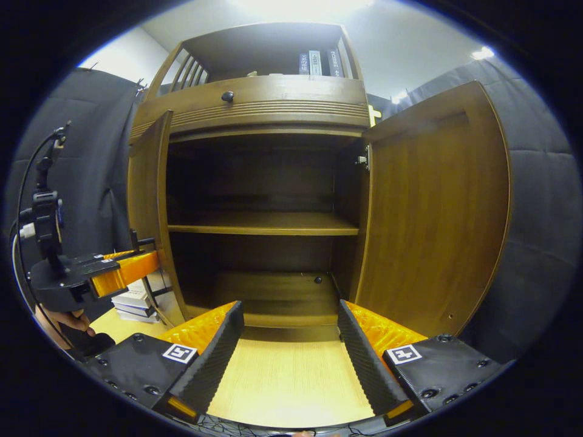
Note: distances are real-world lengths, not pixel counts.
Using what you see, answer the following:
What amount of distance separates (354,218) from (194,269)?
0.62 metres

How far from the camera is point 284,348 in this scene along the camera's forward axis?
1.396 ft

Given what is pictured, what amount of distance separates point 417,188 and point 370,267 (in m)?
0.19

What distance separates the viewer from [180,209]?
0.58m

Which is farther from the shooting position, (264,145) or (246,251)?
(246,251)

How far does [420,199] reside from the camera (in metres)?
0.19

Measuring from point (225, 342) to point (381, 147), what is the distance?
1.131 ft

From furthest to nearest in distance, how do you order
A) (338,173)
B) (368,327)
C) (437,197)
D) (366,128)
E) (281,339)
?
(338,173), (281,339), (366,128), (437,197), (368,327)

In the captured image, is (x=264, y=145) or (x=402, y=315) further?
(x=264, y=145)

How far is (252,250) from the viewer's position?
0.71 metres

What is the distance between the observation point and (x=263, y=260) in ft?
2.36

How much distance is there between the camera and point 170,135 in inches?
12.89

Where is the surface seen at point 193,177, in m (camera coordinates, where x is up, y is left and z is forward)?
(0.176, 0.368, 0.649)

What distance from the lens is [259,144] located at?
1.620 feet

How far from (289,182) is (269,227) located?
1.091 feet

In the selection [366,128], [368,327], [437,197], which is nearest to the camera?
[368,327]

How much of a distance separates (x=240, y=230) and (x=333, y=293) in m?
0.40

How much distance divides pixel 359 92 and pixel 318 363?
28.57 inches

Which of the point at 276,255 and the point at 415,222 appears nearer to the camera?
the point at 415,222

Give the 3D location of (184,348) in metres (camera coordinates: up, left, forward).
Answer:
(-0.072, 0.053, 0.064)

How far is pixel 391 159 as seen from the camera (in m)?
0.25

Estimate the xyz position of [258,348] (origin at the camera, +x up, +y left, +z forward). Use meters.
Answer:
(-0.408, 0.093, 0.421)

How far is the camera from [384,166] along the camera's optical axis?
274mm
